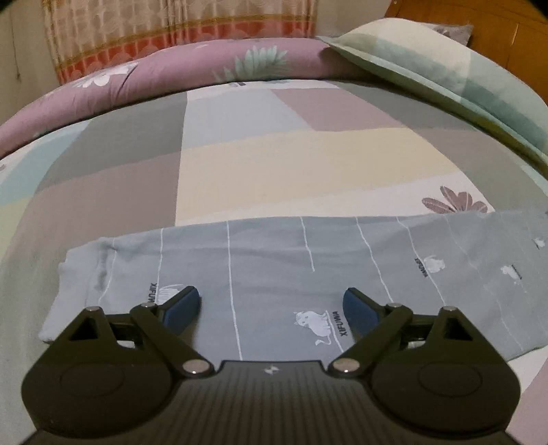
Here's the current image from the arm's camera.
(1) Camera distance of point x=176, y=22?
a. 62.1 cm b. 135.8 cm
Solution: b
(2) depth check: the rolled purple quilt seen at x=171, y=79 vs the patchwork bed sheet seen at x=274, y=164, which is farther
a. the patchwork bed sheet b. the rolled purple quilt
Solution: b
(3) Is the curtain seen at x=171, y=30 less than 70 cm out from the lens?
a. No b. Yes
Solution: a
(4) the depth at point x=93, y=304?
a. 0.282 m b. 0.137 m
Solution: b
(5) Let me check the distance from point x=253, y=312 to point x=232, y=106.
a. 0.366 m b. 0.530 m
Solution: a
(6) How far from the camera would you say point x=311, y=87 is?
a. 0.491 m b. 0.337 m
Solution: a
